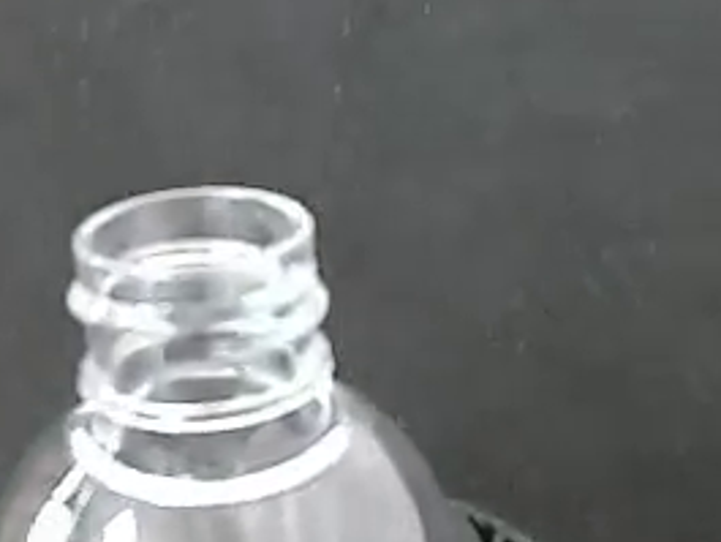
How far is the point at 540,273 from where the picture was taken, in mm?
Somewhere near 247 mm.
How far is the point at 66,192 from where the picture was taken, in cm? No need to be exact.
I'd say 26 cm.
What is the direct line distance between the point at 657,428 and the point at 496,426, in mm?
Close to 28 mm.
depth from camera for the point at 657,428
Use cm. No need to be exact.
23 cm or so.
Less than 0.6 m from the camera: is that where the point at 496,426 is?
yes
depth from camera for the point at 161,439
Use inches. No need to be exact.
I'd estimate 4 in.
